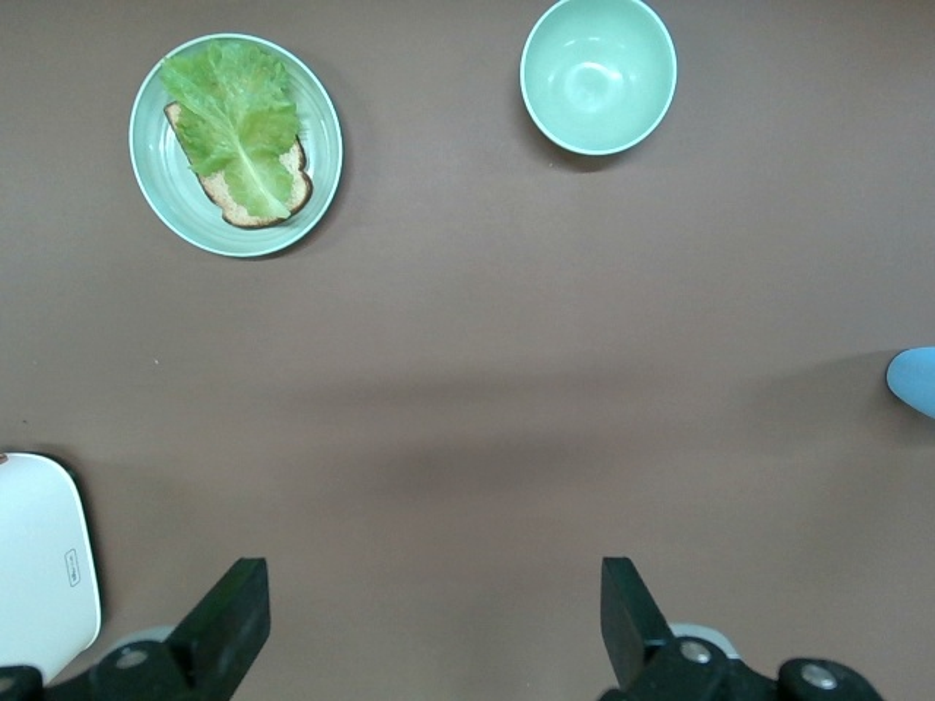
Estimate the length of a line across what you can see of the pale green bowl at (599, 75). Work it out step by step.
True size: about 13.5 cm
Edge pixels: (519, 78), (677, 78)
Size in pixels = 677 - 519 = 158 px
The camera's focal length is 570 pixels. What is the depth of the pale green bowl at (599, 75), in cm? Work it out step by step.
Distance = focal length * true size / size in pixels = 570 * 13.5 / 158 = 48.7 cm
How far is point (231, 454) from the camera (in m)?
0.60
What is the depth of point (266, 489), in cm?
60.7
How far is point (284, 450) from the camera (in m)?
0.60
